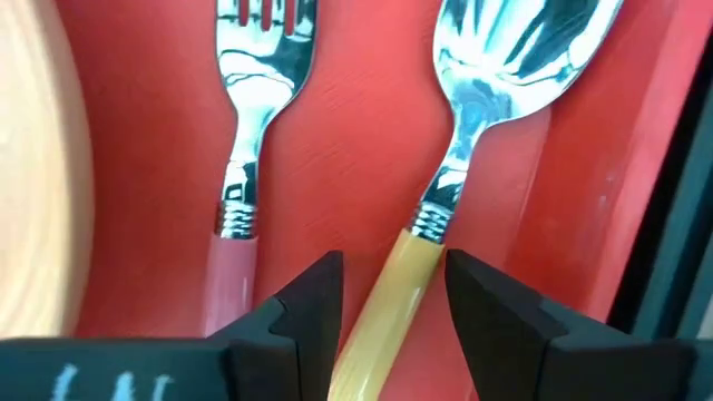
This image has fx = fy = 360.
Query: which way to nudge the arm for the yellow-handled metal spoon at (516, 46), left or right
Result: right
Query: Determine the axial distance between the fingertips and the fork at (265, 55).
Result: about 1.1 cm
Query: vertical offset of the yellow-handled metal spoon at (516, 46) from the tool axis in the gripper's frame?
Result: up 6.1 cm
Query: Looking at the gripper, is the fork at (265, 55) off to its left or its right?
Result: left
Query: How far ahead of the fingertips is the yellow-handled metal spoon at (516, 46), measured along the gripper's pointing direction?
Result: about 0.7 cm
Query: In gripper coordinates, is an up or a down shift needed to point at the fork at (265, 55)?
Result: up
